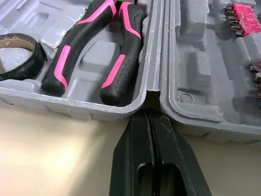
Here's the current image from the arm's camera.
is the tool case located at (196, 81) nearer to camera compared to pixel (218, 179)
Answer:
No
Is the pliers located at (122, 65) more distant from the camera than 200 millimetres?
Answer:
No
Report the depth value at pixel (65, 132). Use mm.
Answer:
I'd estimate 93 millimetres.
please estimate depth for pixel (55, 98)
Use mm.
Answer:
I'd say 80 millimetres.
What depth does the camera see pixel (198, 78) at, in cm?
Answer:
Approximately 10.3 centimetres.
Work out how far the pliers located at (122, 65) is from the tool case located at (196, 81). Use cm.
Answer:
The distance is about 4.8 centimetres.
